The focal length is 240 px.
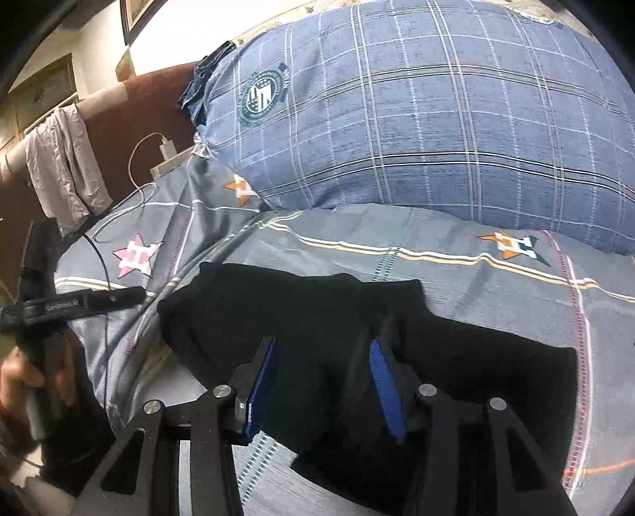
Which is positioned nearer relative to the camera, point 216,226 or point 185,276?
point 185,276

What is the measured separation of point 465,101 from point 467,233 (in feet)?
0.720

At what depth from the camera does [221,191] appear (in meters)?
0.493

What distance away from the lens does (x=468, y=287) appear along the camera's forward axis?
21.0 cm

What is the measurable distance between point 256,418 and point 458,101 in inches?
17.49

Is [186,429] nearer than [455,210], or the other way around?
[186,429]

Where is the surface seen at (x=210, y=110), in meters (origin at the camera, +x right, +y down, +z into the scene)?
(-0.294, -0.452, 0.492)

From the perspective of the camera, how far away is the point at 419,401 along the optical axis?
6.9cm

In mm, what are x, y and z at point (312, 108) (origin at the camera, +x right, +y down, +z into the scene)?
(-13, -322, 383)

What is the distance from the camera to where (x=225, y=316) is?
22.6 cm

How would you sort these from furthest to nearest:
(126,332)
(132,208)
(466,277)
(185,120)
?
(185,120) > (132,208) > (126,332) > (466,277)

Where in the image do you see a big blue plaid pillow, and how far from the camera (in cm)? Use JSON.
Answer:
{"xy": [416, 118], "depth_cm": 30.8}

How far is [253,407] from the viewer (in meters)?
0.070

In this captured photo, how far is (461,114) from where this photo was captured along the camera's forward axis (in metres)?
0.267

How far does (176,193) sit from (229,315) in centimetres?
39.4

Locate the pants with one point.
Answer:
(317, 316)

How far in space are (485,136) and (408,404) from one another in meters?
0.394

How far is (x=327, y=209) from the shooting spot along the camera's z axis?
46.3 cm

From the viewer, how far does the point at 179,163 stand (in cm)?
57.1
